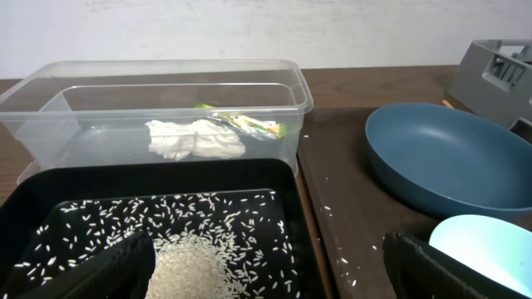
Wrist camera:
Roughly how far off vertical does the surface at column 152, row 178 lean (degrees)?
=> 9
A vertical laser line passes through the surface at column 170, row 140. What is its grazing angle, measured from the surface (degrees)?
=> 1
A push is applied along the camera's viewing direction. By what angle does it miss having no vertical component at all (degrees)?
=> 38
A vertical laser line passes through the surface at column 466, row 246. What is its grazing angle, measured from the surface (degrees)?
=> 42
